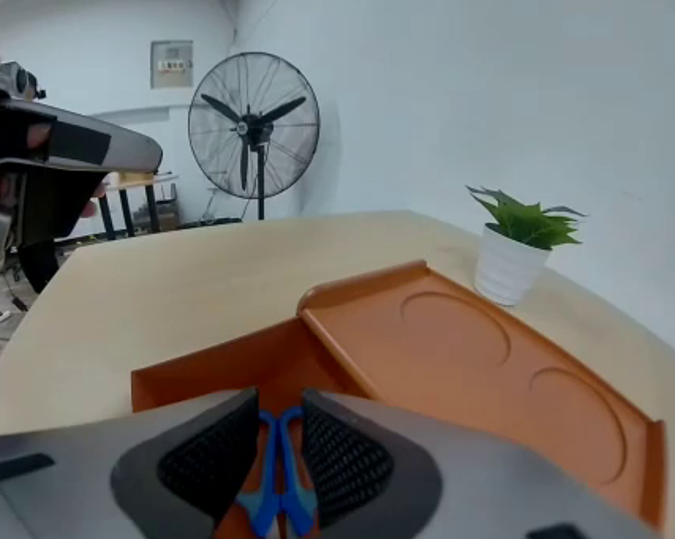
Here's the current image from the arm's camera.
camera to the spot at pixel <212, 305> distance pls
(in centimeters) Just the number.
24
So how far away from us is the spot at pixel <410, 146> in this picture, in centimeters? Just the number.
77
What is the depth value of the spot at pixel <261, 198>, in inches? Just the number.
50
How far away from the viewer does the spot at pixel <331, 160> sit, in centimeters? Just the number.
111
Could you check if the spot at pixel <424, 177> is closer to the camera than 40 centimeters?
No.
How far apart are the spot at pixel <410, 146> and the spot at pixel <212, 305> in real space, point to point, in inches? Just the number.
32
